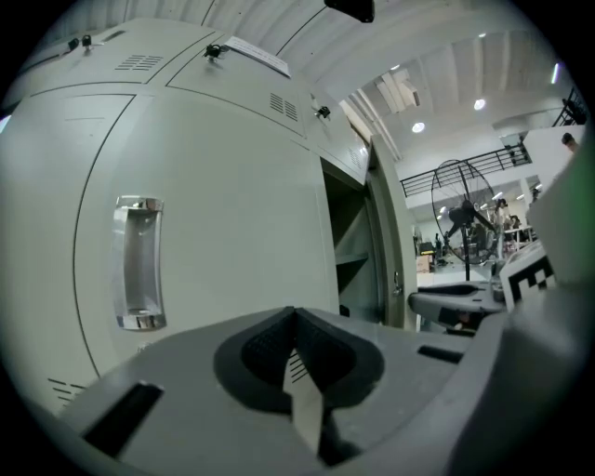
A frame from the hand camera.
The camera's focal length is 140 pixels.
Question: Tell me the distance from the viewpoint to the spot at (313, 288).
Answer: It's roughly 18.7 cm from the lens.

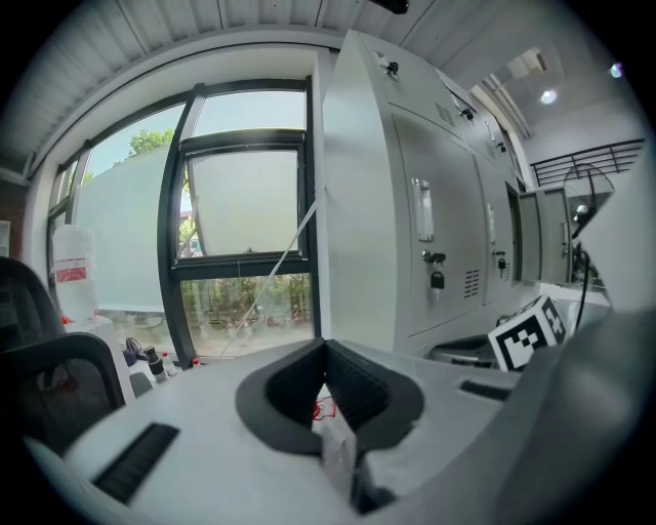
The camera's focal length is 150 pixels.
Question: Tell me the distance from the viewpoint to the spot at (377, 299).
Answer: It's roughly 27.3 cm from the lens.

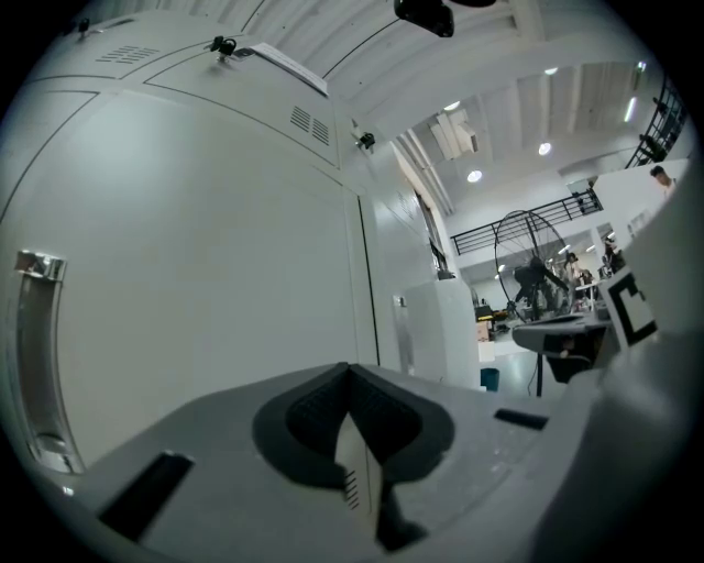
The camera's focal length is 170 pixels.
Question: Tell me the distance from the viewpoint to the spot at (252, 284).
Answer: It's roughly 9.3 cm from the lens.

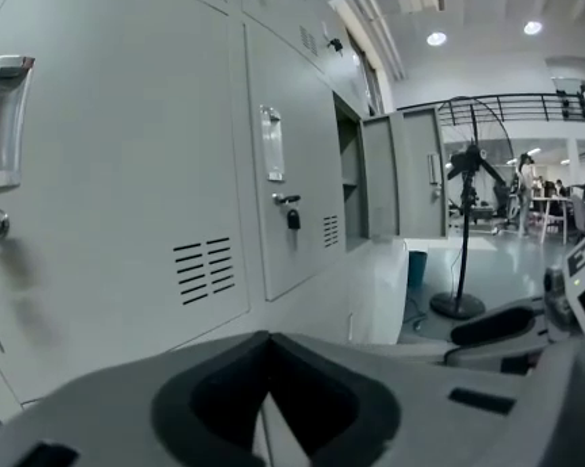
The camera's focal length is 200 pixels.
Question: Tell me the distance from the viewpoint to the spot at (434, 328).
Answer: It's roughly 112.6 cm from the lens.

